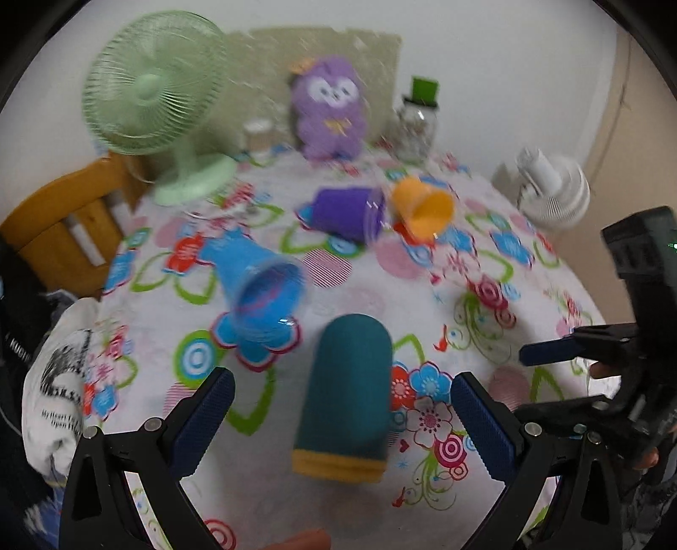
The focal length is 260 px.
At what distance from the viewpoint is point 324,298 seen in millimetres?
255

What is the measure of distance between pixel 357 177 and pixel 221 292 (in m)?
0.297

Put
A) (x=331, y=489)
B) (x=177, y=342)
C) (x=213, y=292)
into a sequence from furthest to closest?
(x=213, y=292) → (x=177, y=342) → (x=331, y=489)

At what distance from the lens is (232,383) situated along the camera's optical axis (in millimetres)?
107

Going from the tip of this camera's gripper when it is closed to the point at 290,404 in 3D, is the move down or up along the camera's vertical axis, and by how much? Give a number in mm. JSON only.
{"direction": "down", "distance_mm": 52}

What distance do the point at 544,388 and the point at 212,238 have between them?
42.9cm

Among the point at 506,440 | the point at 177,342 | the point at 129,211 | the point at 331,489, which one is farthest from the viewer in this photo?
the point at 129,211

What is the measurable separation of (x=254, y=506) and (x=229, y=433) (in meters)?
0.063

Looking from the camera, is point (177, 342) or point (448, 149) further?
point (448, 149)

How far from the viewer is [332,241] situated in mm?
306

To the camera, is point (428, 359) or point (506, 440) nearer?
point (506, 440)

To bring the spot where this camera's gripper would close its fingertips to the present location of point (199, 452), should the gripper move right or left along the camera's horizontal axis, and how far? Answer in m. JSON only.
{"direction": "left", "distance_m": 0.049}

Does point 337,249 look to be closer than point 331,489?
No

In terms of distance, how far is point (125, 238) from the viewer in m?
0.301

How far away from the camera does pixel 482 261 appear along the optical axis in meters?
0.303

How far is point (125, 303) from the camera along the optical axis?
23.2 cm

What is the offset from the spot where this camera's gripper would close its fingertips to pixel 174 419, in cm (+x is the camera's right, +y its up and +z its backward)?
(-5.5, -0.6, 6.4)

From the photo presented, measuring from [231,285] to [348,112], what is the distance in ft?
1.297

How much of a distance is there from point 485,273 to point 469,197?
0.650ft

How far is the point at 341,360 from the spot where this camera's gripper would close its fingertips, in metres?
0.041

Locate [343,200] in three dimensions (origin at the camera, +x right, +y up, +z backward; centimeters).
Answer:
(0.3, 10.1, -26.6)

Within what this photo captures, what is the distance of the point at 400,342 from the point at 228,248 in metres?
0.183

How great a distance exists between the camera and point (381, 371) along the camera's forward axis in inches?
6.74

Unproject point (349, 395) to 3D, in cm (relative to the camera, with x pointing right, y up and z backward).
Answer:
(0.5, -6.1, -14.9)

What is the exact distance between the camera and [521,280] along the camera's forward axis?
0.289 meters

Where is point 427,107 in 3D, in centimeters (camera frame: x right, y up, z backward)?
(16.1, 34.9, -37.1)

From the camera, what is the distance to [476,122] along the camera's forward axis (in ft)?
1.793
